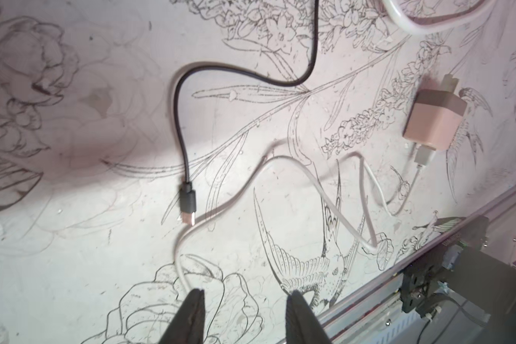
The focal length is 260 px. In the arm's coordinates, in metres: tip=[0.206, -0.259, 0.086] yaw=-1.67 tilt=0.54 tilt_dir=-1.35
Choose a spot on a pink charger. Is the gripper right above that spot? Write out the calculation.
Pink charger: at (434, 119)
Where the gripper would land: (190, 218)
Error right in the image ≈ 0.214 m
Error up in the image ≈ 0.039 m
Image right, in the arm's axes = (cos(yaw), sin(yaw)) = (cos(-1.67), sin(-1.67)) = (-0.099, -0.995)
Image up, in the arm's axes = (-sin(yaw), cos(yaw)) = (0.995, -0.099)
Move = error right * image right + error up * image up = 0.214 * (-0.099, -0.995) + 0.039 * (0.995, -0.099) = (0.018, -0.217) m
New position = tip + move = (0.206, -0.259) + (0.018, -0.217) = (0.224, -0.476) m
Distance to move = sqrt(0.018^2 + (-0.217)^2) = 0.218 m
Lined up (within 0.02 m)? 0.218 >= 0.02, so no
